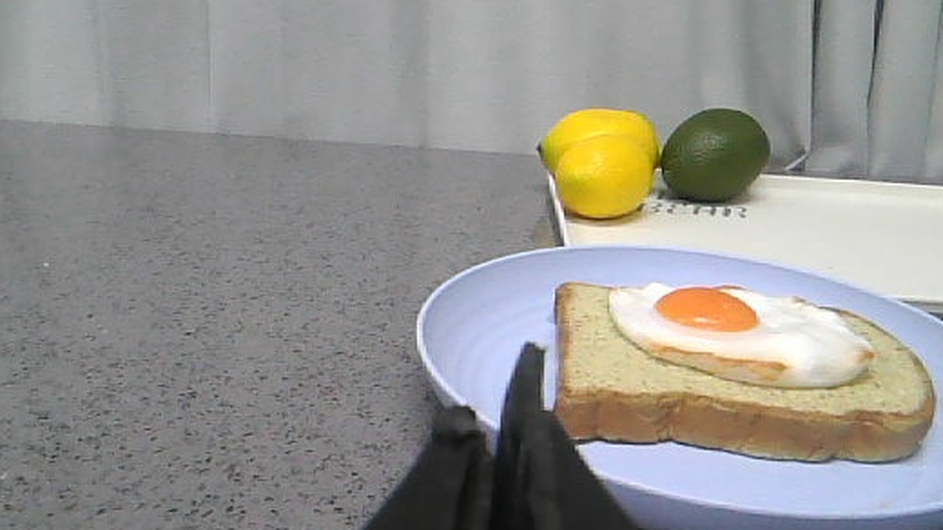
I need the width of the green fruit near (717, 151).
Close to 77mm.
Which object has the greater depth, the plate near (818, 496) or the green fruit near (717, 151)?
The green fruit, it's more distant.
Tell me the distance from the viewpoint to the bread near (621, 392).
That's 312mm.
